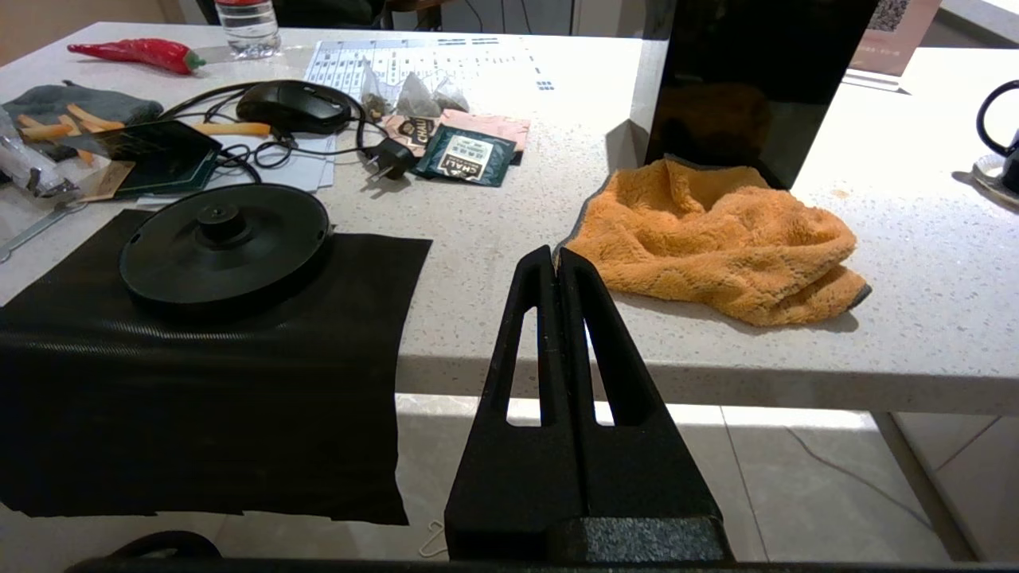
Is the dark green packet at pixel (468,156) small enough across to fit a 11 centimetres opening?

Yes

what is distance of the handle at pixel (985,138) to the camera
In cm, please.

46.5

